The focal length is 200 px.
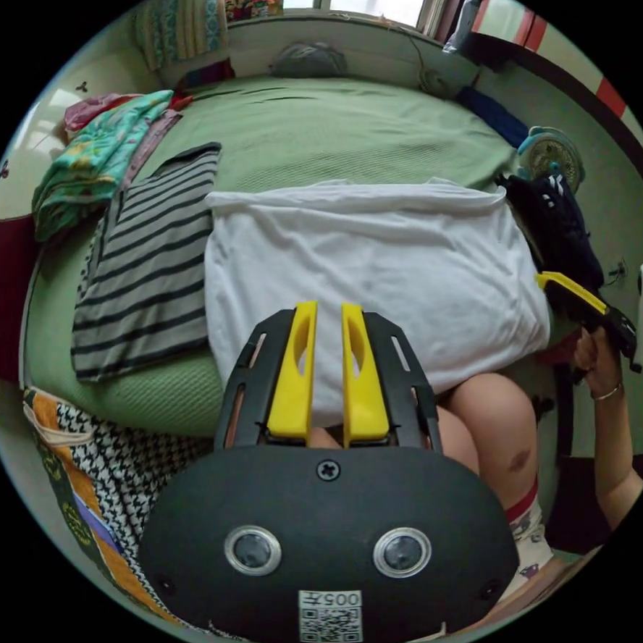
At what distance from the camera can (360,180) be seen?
1.083 feet

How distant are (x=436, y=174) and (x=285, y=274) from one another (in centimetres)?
44.0

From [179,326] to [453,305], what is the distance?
402mm

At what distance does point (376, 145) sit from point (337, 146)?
4.08 inches

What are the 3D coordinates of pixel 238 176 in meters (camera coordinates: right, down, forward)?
(-0.161, -0.273, 0.312)

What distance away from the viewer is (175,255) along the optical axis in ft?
0.841

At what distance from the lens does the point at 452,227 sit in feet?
1.033

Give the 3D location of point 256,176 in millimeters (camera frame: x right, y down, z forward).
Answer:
(-124, -267, 312)

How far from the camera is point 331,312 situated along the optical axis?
26.8 cm

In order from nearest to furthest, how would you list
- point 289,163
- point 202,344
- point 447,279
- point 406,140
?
point 202,344 → point 447,279 → point 289,163 → point 406,140

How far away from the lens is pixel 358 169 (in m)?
0.337

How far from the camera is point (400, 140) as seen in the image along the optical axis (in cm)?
39.1

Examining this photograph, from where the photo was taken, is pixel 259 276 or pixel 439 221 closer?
pixel 259 276

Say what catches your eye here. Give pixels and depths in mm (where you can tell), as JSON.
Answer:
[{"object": "green bed", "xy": [329, 124]}, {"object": "folded grey striped shirt", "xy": [148, 253]}, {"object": "houndstooth bag", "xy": [104, 449]}, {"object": "white t-shirt", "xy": [372, 268], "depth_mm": 284}]

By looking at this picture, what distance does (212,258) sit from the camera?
0.833ft

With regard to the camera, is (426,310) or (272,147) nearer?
(426,310)

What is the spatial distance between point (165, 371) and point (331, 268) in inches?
11.08

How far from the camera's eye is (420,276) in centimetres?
28.3
